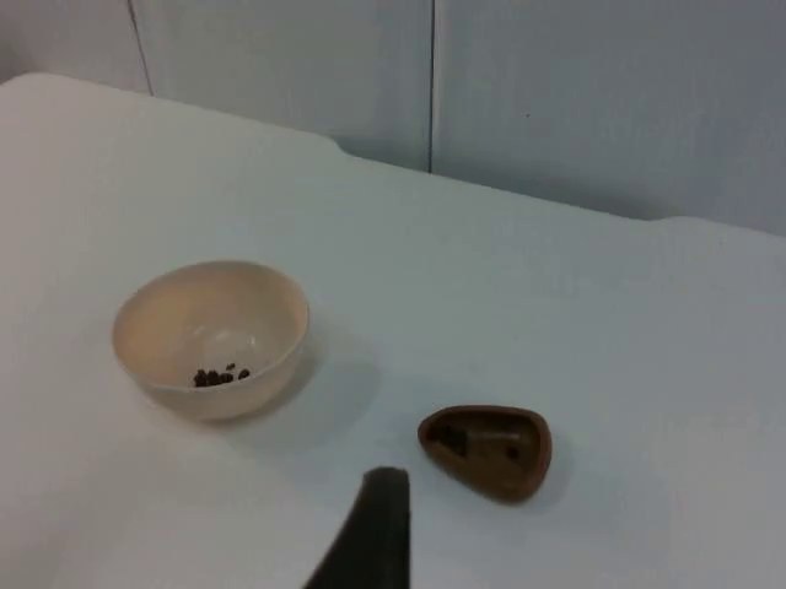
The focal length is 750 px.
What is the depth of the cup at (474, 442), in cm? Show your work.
Physical size ≈ 9.4 cm
Opposite edges: (421, 425), (548, 467)
Size in the image = √((548 - 421)² + (467 - 425)²) = 134 px
Depth = focal length · physical size / size in the image = 750 · 9.4 / 134 = 52.6 cm
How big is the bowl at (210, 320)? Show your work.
Physical size ≈ 14.0 cm
Opposite edges: (112, 341), (306, 341)
Size in the image = 306 - 112 = 194 px
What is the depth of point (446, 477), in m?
0.531
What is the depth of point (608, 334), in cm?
64.5
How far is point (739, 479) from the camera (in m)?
0.530
